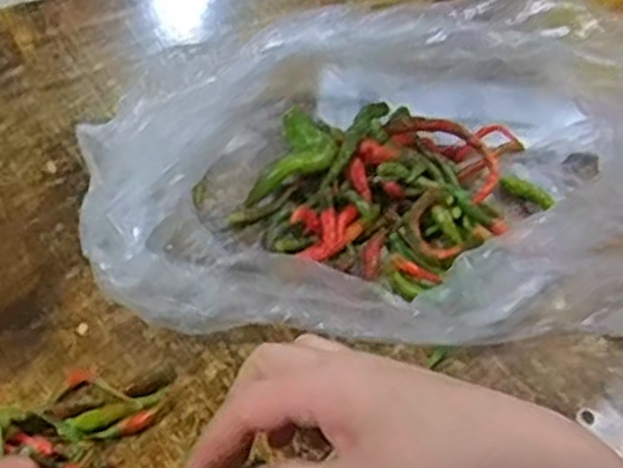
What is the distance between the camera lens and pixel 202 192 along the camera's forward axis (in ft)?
1.818

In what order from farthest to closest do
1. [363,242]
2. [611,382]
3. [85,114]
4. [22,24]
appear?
[22,24] > [85,114] > [363,242] > [611,382]

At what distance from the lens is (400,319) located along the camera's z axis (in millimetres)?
453

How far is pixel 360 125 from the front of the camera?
56.3 cm

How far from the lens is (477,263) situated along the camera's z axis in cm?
48.6

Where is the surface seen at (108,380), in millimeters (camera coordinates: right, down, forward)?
(-109, 78, 444)

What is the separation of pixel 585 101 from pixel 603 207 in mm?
61

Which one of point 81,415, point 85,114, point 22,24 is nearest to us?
point 81,415

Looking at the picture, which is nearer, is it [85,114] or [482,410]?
[482,410]

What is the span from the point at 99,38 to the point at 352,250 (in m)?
0.281

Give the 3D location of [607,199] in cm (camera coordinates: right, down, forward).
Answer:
(16.0, -1.8, 47.7)

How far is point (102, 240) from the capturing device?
45.3 cm

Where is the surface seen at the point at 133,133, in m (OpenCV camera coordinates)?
(-0.090, -0.050, 0.433)

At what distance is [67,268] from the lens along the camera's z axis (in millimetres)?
498

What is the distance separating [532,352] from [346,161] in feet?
0.547

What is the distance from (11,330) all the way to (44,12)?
0.313 m

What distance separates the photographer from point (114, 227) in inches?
17.40

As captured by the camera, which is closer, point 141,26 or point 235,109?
point 235,109

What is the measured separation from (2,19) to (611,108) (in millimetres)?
456

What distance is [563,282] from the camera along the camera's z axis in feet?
1.641

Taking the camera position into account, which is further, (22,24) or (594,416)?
(22,24)

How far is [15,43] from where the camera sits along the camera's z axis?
0.640 metres

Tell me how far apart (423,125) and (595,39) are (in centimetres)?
16.6
